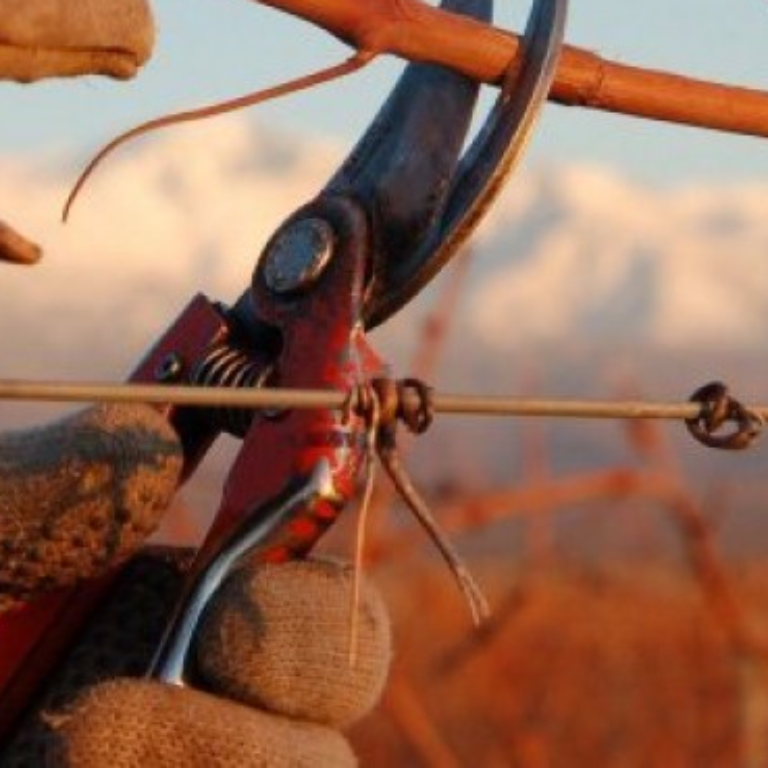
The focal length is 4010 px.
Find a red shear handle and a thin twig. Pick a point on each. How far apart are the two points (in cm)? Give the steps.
Red shear handle: at (44, 617), depth ~ 64.6 cm
Thin twig: at (215, 111), depth ~ 70.9 cm
Gap across the image ~ 8.4 cm
Depth gap = 70.9 - 64.6 = 6.3 cm
Total distance = sqrt(gap across the image**2 + depth gap**2) = sqrt(8.4**2 + 6.3**2) = 10.5 cm
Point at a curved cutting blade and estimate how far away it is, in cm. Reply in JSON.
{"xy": [488, 150], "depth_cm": 69.1}
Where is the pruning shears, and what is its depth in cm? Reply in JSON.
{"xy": [292, 344], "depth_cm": 67.4}
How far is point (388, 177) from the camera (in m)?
0.693
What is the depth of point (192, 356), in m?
0.686
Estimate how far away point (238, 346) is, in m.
0.691
